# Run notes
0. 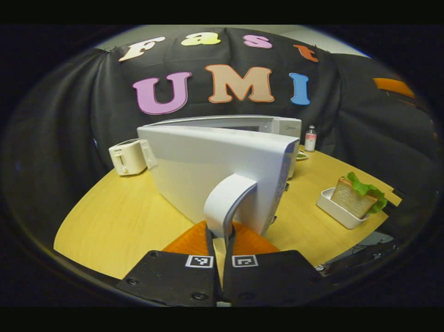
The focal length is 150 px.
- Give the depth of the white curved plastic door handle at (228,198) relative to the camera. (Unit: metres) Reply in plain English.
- It's roughly 0.103m from the lens.
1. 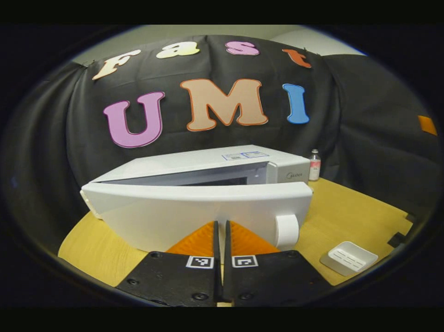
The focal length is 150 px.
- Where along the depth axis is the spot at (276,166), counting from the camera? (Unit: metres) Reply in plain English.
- Depth: 0.223m.
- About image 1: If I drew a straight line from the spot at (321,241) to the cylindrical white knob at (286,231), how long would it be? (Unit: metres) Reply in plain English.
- 0.239m or so.
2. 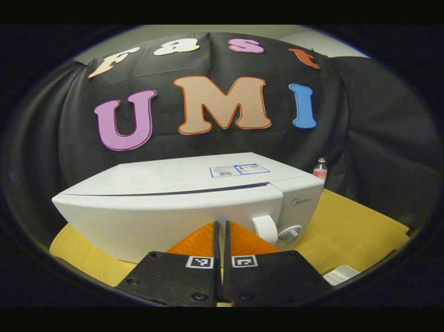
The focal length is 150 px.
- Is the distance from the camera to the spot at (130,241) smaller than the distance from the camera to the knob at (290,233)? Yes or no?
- Yes
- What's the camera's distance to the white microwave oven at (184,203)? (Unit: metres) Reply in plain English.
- Its depth is about 0.132m.
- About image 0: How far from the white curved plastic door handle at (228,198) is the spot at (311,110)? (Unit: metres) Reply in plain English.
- I get 0.921m.
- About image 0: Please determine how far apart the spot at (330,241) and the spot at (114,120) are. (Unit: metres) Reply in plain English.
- Close to 1.010m.
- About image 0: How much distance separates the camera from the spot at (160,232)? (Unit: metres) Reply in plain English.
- Its depth is about 0.251m.
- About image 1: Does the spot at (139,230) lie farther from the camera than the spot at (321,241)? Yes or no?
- No
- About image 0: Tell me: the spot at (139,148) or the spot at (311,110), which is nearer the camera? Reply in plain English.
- The spot at (139,148) is closest.
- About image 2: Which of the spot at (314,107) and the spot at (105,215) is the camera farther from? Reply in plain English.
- The spot at (314,107), it's more distant.
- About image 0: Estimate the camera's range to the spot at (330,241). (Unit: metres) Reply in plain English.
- Maybe 0.187m.
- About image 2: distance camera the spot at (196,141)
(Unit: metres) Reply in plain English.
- Around 0.554m.
